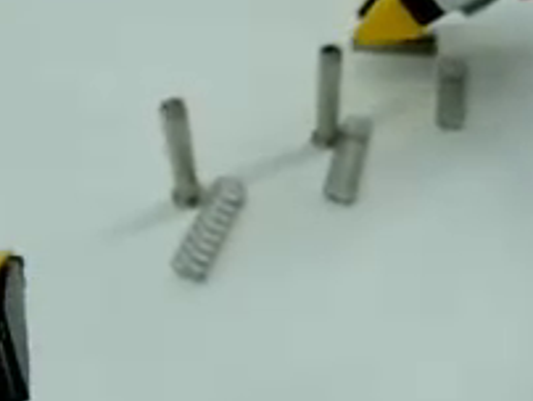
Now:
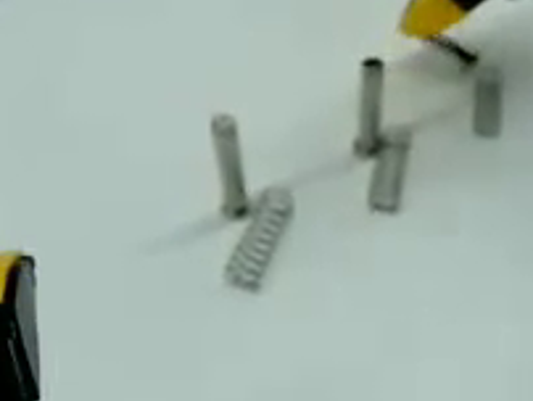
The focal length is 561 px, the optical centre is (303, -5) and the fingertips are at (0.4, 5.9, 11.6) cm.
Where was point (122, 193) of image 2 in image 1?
[74, 179]
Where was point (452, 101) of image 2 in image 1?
[414, 93]
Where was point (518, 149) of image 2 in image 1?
[484, 143]
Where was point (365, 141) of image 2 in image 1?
[323, 131]
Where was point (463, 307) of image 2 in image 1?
[423, 304]
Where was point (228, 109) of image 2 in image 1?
[179, 93]
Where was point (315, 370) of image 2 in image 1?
[266, 365]
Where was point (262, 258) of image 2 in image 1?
[211, 248]
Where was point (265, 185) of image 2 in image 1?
[217, 175]
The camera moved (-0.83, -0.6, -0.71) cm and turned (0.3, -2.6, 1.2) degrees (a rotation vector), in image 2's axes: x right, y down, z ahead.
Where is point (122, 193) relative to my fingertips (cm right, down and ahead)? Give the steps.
In image 1: (74, 179)
Lens distortion: too large to triangulate
Depth ≈ 27.4 cm
Right of the camera ≈ -9.6 cm
Down from the camera ≈ 10.6 cm
From the fingertips = (right, down, depth) − fingertips = (-9.6, 10.6, 27.4) − (0.4, 5.9, 11.6) = (-10.0, 4.7, 15.8) cm
Would closing now pinch that exact spot? no
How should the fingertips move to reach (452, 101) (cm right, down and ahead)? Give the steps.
In image 1: (414, 93)
Lens distortion: small
Without the rotation = (414, 93) rotated by (-0.3, 2.6, -1.2) degrees = (443, 94)
Shift in x = 443 − 452 = -9 px, too small to triangulate
Depth ≈ 33.8 cm
Right of the camera ≈ 9.3 cm
Down from the camera ≈ 6.7 cm
From the fingertips = (right, down, depth) − fingertips = (9.3, 6.7, 33.8) − (0.4, 5.9, 11.6) = (8.9, 0.8, 22.2) cm
Would closing now pinch that exact spot? no
